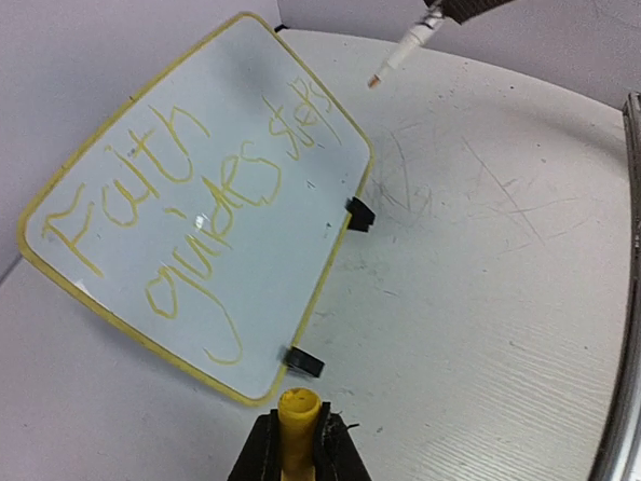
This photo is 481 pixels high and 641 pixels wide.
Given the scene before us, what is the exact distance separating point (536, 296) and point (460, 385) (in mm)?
116

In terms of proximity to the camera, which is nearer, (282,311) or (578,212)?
(282,311)

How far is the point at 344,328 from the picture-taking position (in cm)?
31.2

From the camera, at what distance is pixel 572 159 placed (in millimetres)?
400

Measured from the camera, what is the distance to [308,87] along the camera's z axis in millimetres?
343

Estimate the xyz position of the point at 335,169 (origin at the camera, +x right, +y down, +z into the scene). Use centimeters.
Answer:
(1.4, -6.8, 34.8)

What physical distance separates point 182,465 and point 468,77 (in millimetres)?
638

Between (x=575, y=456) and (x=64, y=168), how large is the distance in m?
0.423

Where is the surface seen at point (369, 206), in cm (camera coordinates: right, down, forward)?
(5.2, -3.6, 38.9)

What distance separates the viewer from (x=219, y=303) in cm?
23.9

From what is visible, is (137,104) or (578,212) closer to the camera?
(137,104)

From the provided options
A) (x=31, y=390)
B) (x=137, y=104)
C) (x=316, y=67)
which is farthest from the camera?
(x=316, y=67)

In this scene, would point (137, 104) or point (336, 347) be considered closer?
point (137, 104)

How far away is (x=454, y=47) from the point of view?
588 mm

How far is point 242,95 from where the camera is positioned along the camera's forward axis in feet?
0.929

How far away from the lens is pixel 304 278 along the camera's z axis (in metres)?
0.298

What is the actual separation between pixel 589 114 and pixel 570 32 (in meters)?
0.145

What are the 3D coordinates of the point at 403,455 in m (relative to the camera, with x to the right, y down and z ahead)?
(0.064, 0.163, 0.242)

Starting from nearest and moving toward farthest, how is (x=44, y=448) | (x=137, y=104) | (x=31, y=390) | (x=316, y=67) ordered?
1. (x=137, y=104)
2. (x=44, y=448)
3. (x=31, y=390)
4. (x=316, y=67)

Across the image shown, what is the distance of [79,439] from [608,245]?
1.908 ft

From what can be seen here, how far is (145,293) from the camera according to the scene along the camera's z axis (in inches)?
8.01

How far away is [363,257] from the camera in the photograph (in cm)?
35.4

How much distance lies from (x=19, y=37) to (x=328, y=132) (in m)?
0.448
